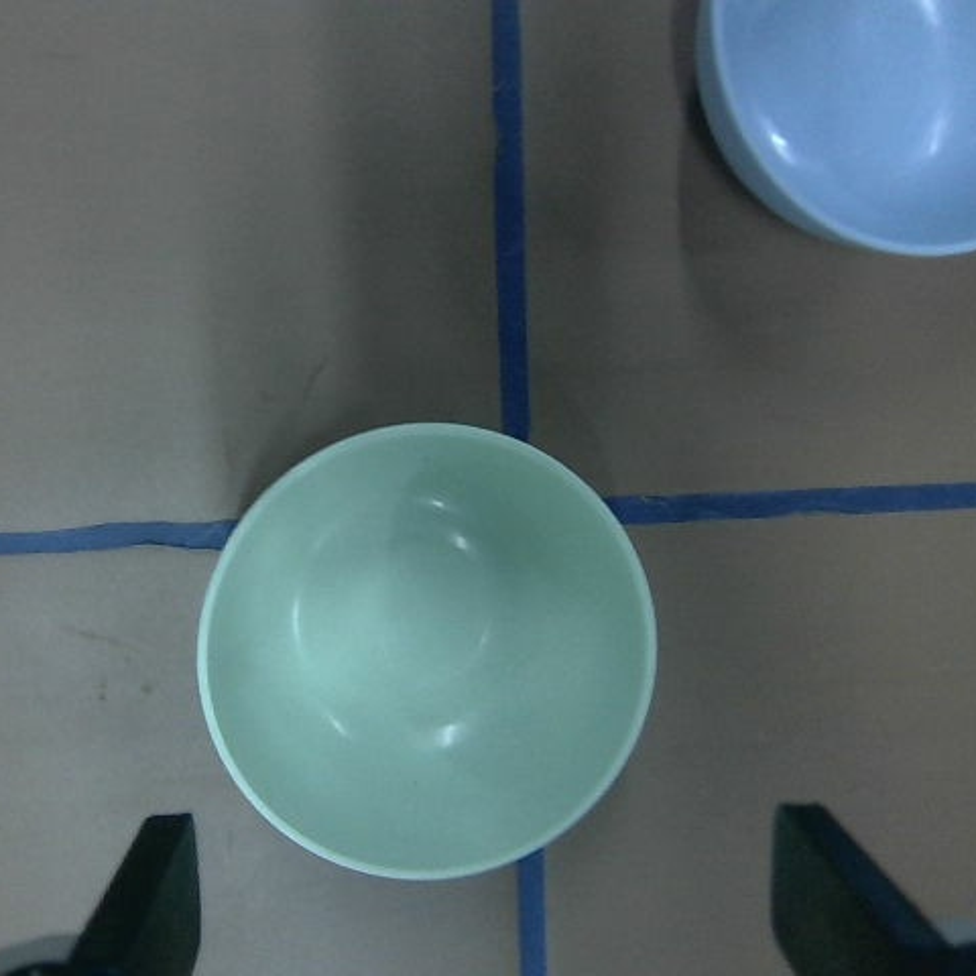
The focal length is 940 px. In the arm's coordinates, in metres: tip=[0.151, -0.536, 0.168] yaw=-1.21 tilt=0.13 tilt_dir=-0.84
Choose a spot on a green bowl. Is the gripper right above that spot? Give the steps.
Green bowl: pixel (425, 641)
Spot straight below the gripper: (389, 630)
Gap right in the picture ≈ 0.012 m
Gap up in the picture ≈ -0.005 m
Picture right, in the arm's axes = (cos(yaw), sin(yaw)) = (cos(-1.21), sin(-1.21)) = (0.353, -0.936)
Picture up, in the arm's axes = (-sin(yaw), cos(yaw)) = (0.936, 0.353)
Move = gap right × picture right + gap up × picture up = 0.012 × (0.353, -0.936) + (-0.005) × (0.936, 0.353) = (0.000, -0.013) m
Target = tip + move = (0.151, -0.536) + (0.000, -0.013) = (0.151, -0.549) m
Distance to move = √(0.000² + (-0.013)²) = 0.013 m
Lined up (within 0.02 m)? 0.013 < 0.02, so yes
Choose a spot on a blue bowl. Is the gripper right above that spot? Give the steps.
Blue bowl: pixel (885, 123)
Spot straight below the gripper: (389, 630)
Gap right in the picture ≈ 0.175 m
Gap up in the picture ≈ 0.170 m
Picture right, in the arm's axes = (cos(yaw), sin(yaw)) = (cos(-1.21), sin(-1.21)) = (0.353, -0.936)
Picture up, in the arm's axes = (-sin(yaw), cos(yaw)) = (0.936, 0.353)
Move = gap right × picture right + gap up × picture up = 0.175 × (0.353, -0.936) + 0.170 × (0.936, 0.353) = (0.221, -0.104) m
Target = tip + move = (0.151, -0.536) + (0.221, -0.104) = (0.372, -0.640) m
Distance to move = √(0.221² + (-0.104)²) = 0.244 m
Lined up (within 0.02 m)? 0.244 ≥ 0.02, so no
